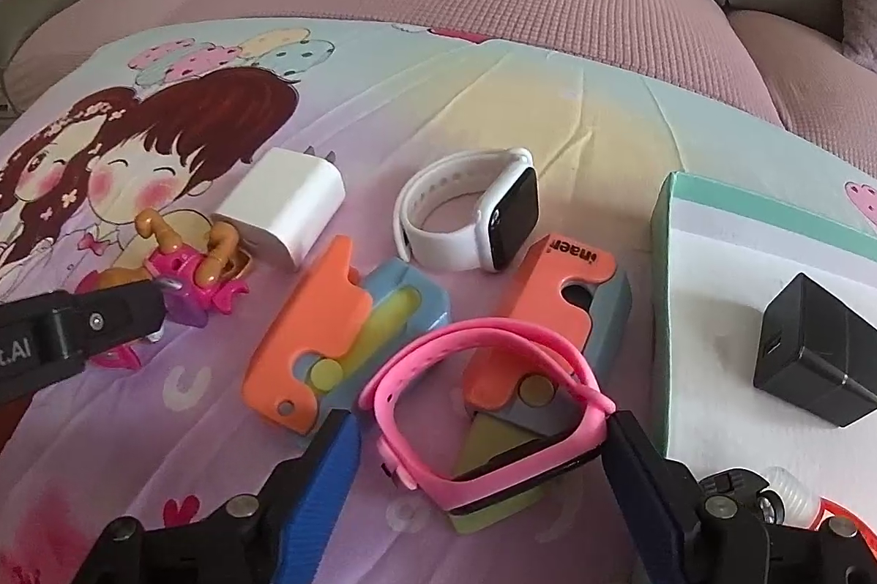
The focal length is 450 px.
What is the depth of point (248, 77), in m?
0.251
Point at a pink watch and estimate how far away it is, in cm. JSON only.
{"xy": [523, 467], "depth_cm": 10.7}
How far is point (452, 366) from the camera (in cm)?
15.3
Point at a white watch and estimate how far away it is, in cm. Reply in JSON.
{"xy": [503, 176], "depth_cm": 16.2}
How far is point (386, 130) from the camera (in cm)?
21.9
